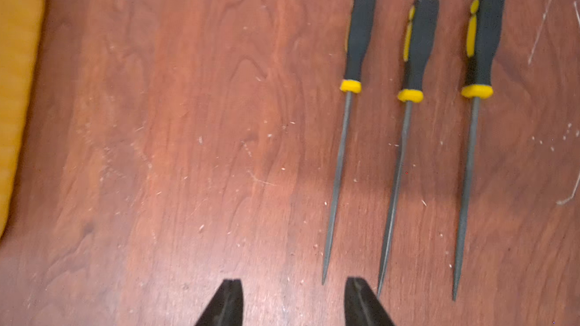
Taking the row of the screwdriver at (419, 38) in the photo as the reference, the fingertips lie below it.
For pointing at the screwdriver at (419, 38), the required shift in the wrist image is up.
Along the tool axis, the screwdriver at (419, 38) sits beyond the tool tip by 11.9 cm.
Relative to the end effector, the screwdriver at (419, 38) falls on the right.
